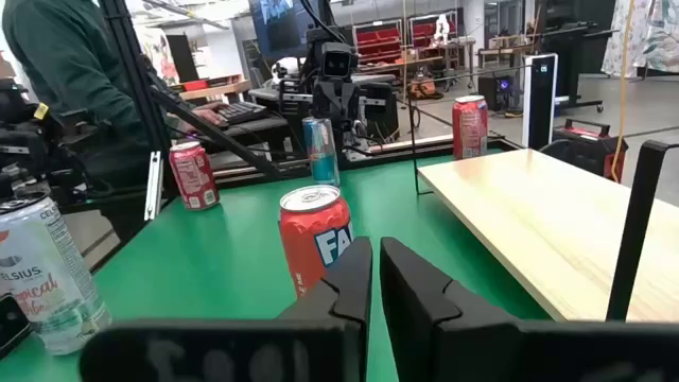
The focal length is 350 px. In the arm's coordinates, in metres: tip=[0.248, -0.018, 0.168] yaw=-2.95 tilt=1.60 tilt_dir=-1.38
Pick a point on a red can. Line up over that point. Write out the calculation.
Red can: pixel (314, 221)
Spot straight below the gripper: below the picture
Gap right in the picture: about -0.044 m
Gap up in the picture: about 0.163 m
Picture right, in the arm's axes = (cos(yaw), sin(yaw)) = (cos(-2.95), sin(-2.95)) = (-0.982, -0.190)
Picture up, in the arm's axes = (-sin(yaw), cos(yaw)) = (0.190, -0.982)
Move = gap right * picture right + gap up * picture up = -0.044 * (-0.982, -0.190) + 0.163 * (0.190, -0.982) = (0.074, -0.152) m
Goal = tip + move = (0.248, -0.018) + (0.074, -0.152) = (0.322, -0.170) m
Length of the move = sqrt(0.074^2 + (-0.152)^2) = 0.169 m
Lined up already (within 0.02 m)? 0.169 >= 0.02, so no
